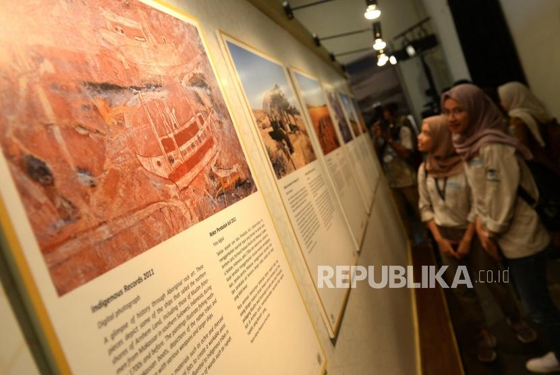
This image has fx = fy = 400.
<question>in the picture how much farther away the young woman smiling located at (460,233) is than the pink hijab located at (480,123)
No need to be exact.</question>
<answer>Around 32 cm</answer>
<question>in the picture how much farther away point (166,226) is than point (13,126)
No need to be exact.</question>
<answer>Around 17 cm</answer>
<question>Check whether the distance from the camera to point (67,39) is below 160 cm. (Y/N)</question>
<answer>Y</answer>
<question>I want to know how far point (104,108) is from the camera. No need to be exact.</question>
<answer>Around 79 cm</answer>
<question>The young woman smiling located at (460,233) from the pink hijab located at (480,123), distance? No need to be exact.</question>
<answer>Around 68 cm</answer>
